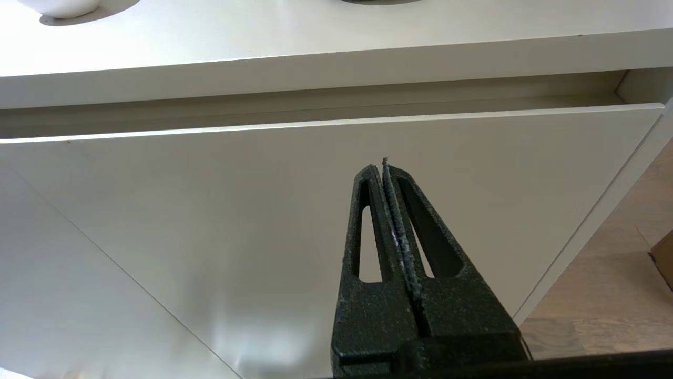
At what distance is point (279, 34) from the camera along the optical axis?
237 mm

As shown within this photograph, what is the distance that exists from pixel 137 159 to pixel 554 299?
1.207m

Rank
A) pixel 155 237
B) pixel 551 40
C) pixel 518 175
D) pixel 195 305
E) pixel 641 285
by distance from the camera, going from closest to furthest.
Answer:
pixel 551 40 < pixel 518 175 < pixel 155 237 < pixel 195 305 < pixel 641 285

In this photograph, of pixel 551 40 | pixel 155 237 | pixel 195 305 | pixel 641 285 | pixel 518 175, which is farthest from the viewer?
pixel 641 285

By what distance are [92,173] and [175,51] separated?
153 millimetres

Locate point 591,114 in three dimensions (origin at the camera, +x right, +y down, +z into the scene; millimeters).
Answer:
(183, -56, 242)

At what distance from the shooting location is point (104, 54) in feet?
0.802

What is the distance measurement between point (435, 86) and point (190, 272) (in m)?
0.359

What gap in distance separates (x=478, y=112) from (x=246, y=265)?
0.303 meters

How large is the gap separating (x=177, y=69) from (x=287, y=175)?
0.376 ft

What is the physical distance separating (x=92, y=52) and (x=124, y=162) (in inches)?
3.59

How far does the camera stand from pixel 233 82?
0.799 ft

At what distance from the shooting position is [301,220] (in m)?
0.336

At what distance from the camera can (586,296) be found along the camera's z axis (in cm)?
105.7

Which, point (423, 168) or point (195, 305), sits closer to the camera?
point (423, 168)

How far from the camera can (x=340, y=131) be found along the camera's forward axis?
0.258 meters

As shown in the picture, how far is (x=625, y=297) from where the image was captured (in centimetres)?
104.6

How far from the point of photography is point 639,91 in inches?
9.66

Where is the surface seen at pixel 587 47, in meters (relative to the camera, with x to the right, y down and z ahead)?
(0.160, -0.093, 0.215)

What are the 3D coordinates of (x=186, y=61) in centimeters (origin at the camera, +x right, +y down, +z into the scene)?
(-10.4, -8.9, 23.0)

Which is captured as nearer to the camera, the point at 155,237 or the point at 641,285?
the point at 155,237

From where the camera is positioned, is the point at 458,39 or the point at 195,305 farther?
the point at 195,305

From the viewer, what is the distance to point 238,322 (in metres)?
0.530
